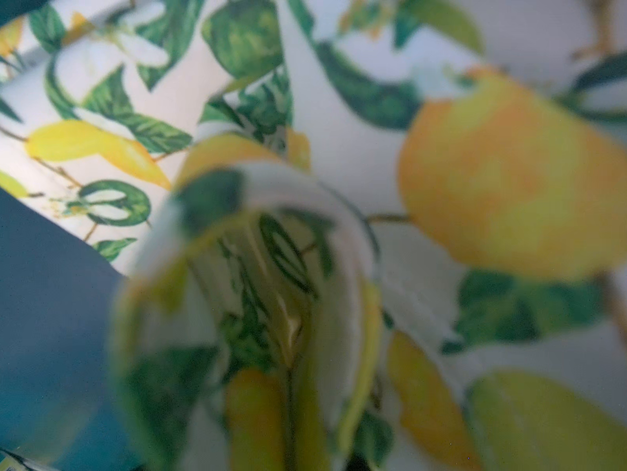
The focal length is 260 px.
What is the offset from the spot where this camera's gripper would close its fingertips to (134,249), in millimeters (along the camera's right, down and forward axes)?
(-68, -43, 6)

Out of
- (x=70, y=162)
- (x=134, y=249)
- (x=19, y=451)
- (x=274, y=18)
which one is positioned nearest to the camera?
(x=274, y=18)

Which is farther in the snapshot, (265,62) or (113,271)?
(113,271)

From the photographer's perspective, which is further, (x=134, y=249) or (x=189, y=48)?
(x=134, y=249)

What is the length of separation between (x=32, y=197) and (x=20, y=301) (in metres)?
0.112

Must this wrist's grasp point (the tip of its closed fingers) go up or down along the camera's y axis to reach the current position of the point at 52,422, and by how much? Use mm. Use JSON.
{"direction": "down", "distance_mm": 115}

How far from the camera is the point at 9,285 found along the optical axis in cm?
14.4

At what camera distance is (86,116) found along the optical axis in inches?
2.81

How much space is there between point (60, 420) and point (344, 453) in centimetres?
30.7

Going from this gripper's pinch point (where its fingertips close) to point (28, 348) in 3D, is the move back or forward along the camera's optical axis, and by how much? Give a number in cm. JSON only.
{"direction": "forward", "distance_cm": 8.2}

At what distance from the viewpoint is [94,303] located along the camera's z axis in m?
0.131

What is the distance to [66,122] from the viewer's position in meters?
0.072

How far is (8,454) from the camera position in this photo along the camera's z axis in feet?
1.089

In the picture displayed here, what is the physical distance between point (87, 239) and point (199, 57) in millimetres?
86

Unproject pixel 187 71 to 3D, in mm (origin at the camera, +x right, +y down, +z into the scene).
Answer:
(-33, -40, 65)

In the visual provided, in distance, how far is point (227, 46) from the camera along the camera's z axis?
61mm

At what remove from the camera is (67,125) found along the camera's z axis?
2.87 inches

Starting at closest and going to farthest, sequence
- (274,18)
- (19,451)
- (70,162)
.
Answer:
(274,18) < (70,162) < (19,451)

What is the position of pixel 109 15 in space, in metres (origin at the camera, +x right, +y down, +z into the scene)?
(-0.051, -0.051, 0.061)

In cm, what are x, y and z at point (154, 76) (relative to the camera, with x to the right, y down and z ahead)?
(-4.2, -3.9, 6.6)

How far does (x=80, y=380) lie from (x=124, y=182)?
181 mm

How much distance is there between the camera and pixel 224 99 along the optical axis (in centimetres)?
6.7

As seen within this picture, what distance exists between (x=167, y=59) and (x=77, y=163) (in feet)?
0.156

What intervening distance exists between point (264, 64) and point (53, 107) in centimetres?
6.4

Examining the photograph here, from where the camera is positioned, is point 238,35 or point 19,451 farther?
point 19,451

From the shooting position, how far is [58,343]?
16.2 centimetres

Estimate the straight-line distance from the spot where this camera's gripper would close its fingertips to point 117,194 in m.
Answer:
0.088
